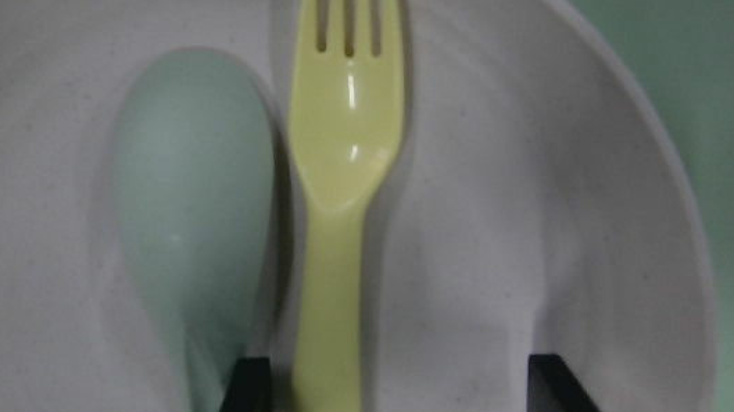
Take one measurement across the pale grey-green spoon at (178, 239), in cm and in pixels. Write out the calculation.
True size: about 3.3 cm
Endpoints: (121, 239), (271, 239)
Size in the image = 271 - 121 = 150 px
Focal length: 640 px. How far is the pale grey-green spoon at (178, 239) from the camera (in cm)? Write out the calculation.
Distance from the camera = focal length * true size / size in the image = 640 * 3.3 / 150 = 14.1 cm
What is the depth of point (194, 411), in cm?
15.5
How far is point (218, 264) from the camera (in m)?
0.142
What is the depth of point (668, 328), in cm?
14.1
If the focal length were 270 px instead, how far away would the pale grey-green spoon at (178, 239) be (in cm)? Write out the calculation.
Distance from the camera = focal length * true size / size in the image = 270 * 3.3 / 150 = 5.9 cm
